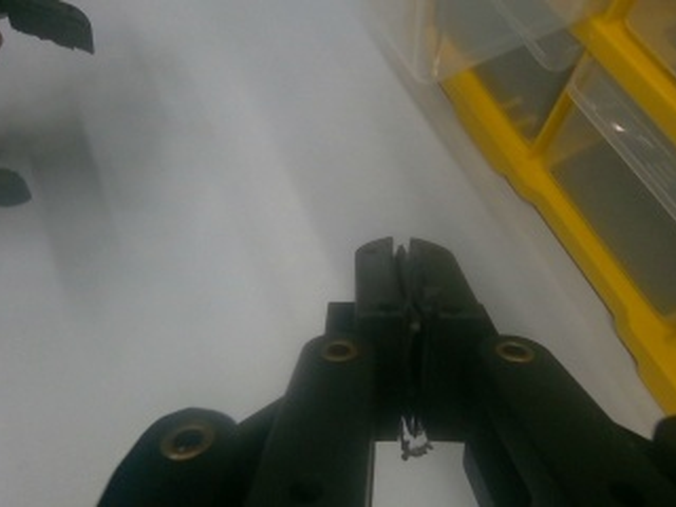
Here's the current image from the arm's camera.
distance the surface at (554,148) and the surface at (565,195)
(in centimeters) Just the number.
2.7
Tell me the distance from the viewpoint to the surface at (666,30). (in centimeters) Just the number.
16.0
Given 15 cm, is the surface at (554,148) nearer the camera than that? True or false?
false
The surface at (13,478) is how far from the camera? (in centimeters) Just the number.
24.6
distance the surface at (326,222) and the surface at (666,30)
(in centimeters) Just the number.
18.9
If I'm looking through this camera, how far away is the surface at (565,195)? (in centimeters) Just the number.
25.2
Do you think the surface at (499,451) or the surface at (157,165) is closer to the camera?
surface at (499,451)
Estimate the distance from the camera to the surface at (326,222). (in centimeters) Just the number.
28.7
